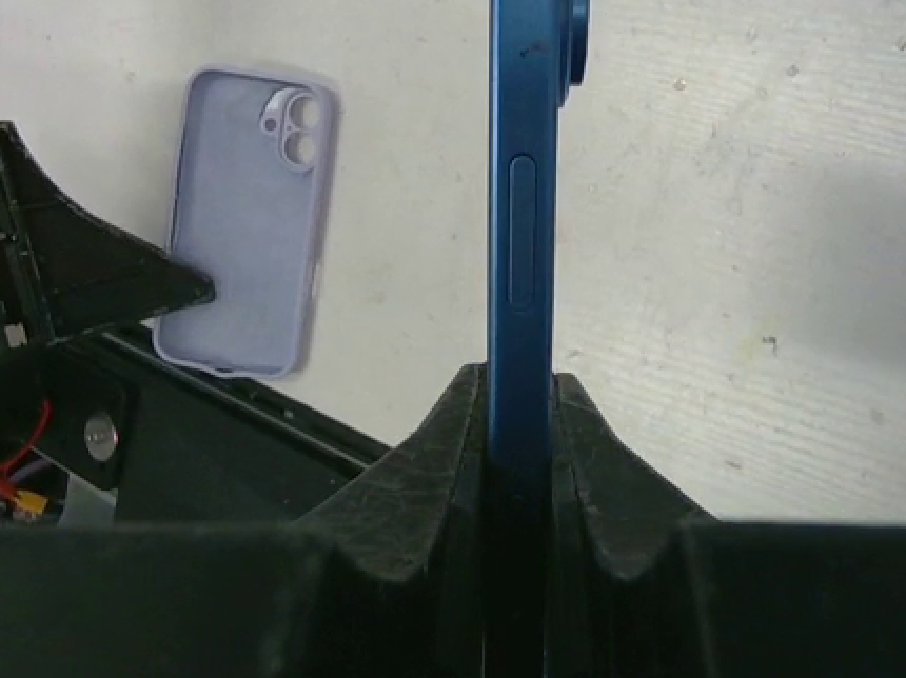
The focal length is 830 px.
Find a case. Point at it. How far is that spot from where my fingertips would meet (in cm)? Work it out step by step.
Where the fingertips would meet: pixel (518, 386), depth ≈ 14.9 cm
Case: pixel (255, 148), depth ≈ 43.5 cm
Forward = object depth - fingertip depth = 43.5 - 14.9 = 28.6 cm
Right of the fingertips ≈ -14.4 cm
Down from the fingertips ≈ -8.9 cm
Straight-line distance = √(forward² + right² + down²) = √(28.6² + (-14.4)² + (-8.9)²) = 33.2 cm
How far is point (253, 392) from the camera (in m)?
0.445
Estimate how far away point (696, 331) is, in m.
0.325
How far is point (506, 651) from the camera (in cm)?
10.1
